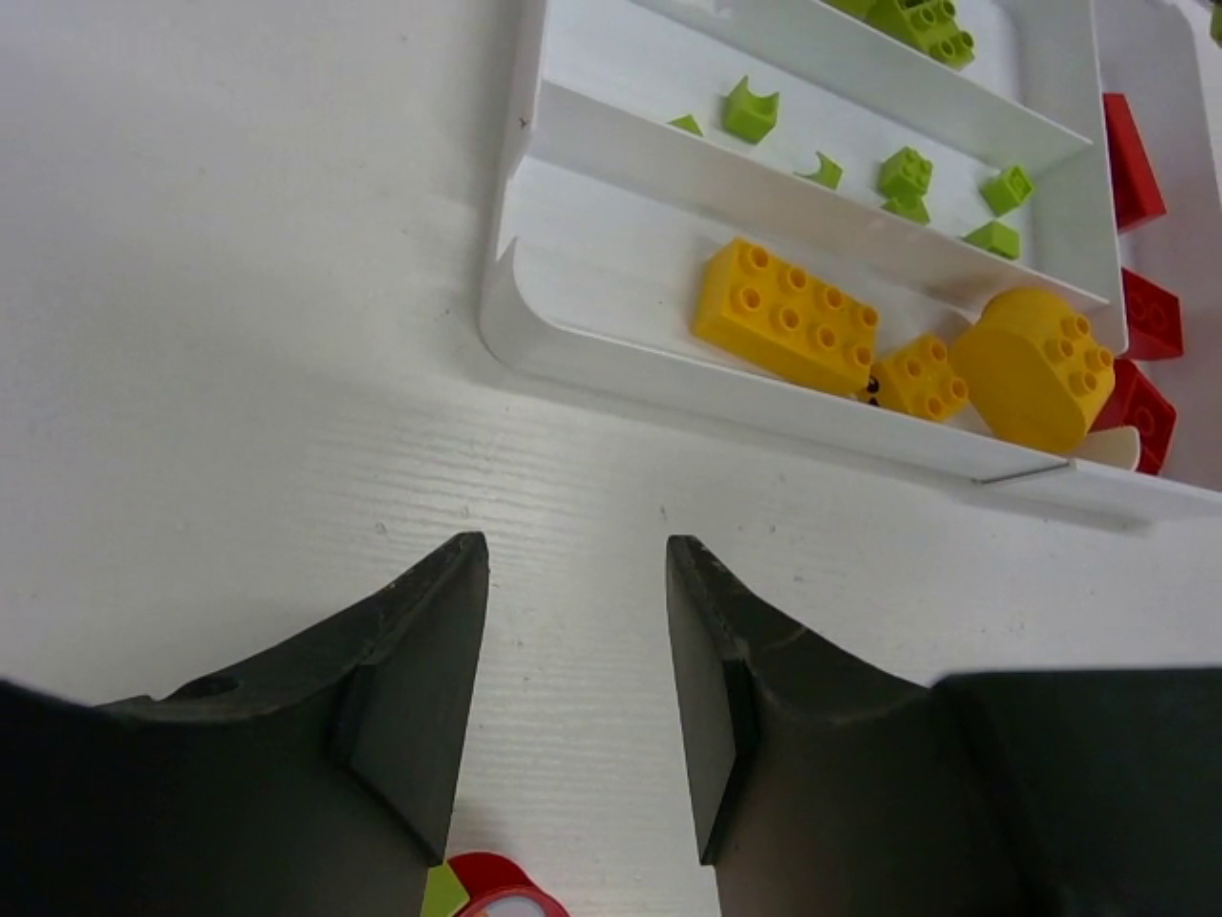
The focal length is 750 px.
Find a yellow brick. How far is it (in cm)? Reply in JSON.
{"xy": [770, 314], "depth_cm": 25.1}
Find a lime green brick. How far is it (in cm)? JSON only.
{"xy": [749, 115], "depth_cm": 27.8}
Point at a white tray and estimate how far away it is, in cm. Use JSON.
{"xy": [621, 201], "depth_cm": 25.9}
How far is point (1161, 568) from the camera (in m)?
0.355
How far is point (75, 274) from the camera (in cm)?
18.7
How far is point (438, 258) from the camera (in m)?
0.229
